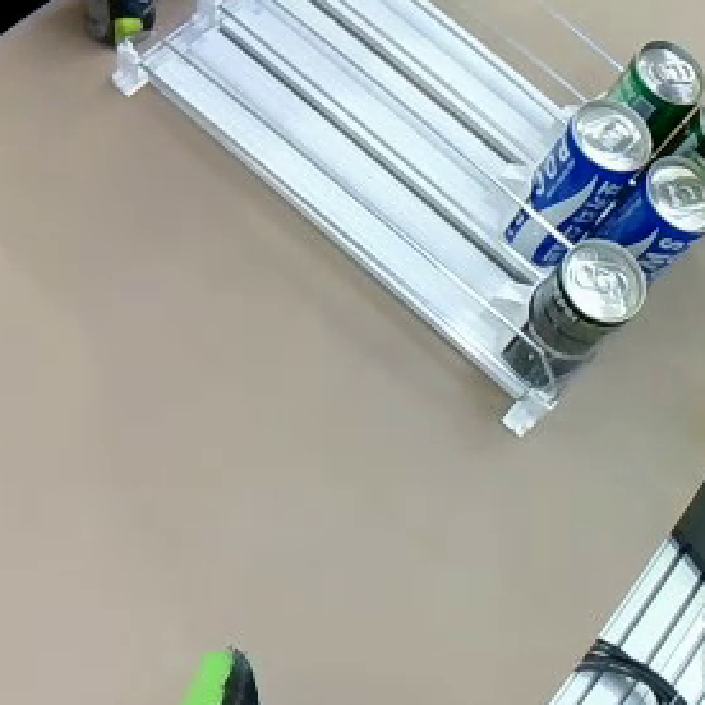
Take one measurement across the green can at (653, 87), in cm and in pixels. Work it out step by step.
Real size: about 5.1 cm
Opposite edges: (626, 66), (689, 115)
Apparent size = sqrt((689 - 626)^2 + (115 - 66)^2) = 80 px
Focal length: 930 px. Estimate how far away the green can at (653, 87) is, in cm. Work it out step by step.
Depth = focal length * real size / apparent size = 930 * 5.1 / 80 = 59.3 cm
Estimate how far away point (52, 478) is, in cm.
51.8
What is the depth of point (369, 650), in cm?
53.9
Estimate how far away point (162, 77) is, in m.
0.611
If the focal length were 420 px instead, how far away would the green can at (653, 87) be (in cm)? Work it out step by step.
Depth = focal length * real size / apparent size = 420 * 5.1 / 80 = 26.8 cm
